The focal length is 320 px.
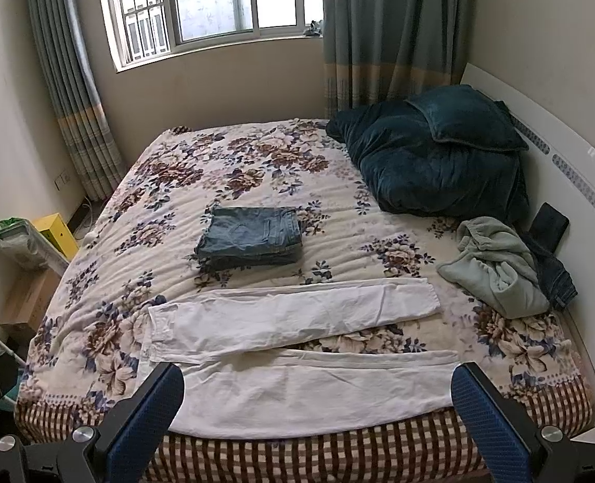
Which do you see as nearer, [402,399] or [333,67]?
[402,399]

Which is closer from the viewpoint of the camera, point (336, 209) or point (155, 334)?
point (155, 334)

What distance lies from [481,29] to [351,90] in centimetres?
78.0

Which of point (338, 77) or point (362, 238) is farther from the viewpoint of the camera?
point (338, 77)

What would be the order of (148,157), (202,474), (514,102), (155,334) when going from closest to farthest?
(202,474) → (155,334) → (514,102) → (148,157)

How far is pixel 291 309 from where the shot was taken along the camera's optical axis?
2.409 ft

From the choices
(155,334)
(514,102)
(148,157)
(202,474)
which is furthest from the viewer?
(148,157)

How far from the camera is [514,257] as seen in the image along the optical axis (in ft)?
2.524

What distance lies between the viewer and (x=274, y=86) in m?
1.623

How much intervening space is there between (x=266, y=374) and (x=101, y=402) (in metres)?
0.415

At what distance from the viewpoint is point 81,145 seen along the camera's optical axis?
1.661 metres

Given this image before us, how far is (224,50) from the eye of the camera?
1483 mm

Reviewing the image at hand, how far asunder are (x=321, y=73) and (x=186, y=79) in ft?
2.461

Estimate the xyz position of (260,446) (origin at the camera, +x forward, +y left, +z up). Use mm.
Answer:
(504, 75, -379)

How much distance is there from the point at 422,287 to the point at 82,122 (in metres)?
2.047

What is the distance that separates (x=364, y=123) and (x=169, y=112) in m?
1.178

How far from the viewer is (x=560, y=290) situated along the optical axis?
25.53 inches

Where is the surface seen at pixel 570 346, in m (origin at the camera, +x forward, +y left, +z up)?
(0.581, -0.719, -0.259)

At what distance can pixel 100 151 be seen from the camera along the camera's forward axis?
1.738 meters

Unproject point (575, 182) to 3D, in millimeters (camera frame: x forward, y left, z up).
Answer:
(694, -843, 210)

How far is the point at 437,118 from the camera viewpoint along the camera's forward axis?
0.971 meters

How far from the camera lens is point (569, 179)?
0.722 m

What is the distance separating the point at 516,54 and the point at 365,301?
1.196 m
